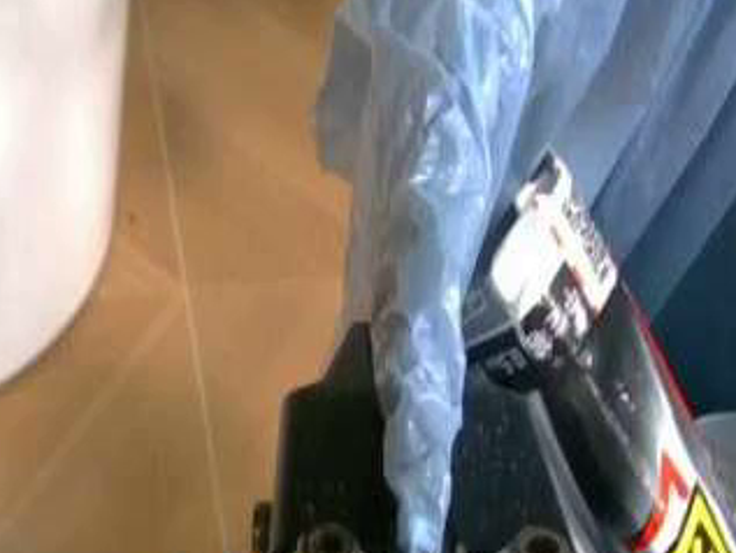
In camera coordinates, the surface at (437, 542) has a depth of 3.8in.
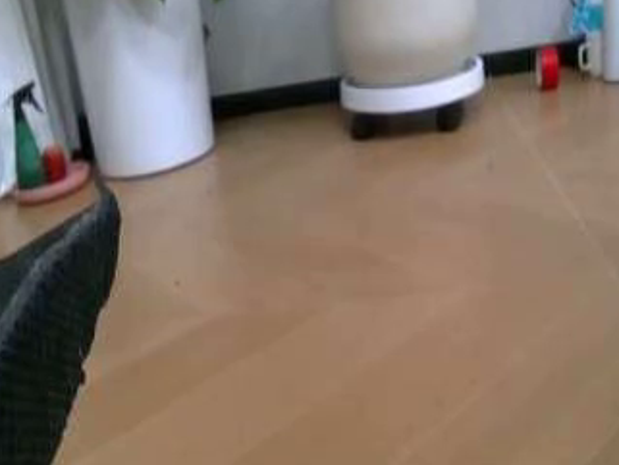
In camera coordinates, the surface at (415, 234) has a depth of 44.5in.
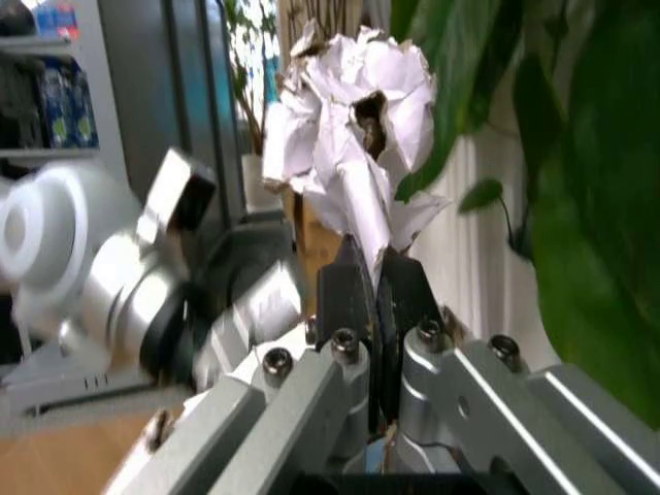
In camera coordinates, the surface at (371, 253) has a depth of 4.7in.
